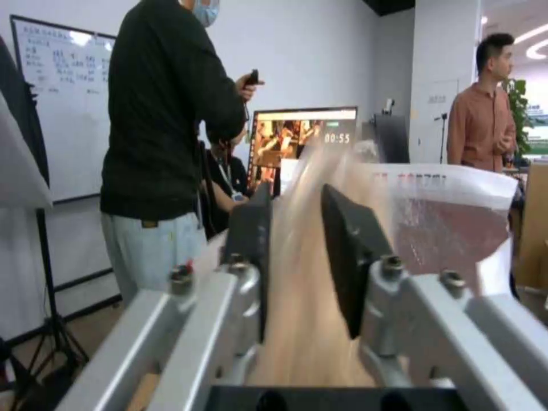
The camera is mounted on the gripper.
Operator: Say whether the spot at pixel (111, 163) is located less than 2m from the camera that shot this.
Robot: yep
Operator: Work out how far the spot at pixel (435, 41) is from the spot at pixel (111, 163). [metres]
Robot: 5.87m
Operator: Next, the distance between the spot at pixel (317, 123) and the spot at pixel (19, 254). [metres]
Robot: 2.46m
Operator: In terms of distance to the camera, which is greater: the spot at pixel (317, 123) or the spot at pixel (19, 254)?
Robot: the spot at pixel (19, 254)
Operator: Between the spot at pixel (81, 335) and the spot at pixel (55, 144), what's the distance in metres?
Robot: 1.15m
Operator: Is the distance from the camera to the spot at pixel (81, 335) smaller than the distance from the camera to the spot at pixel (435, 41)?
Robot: yep
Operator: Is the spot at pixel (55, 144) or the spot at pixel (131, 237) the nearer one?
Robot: the spot at pixel (131, 237)
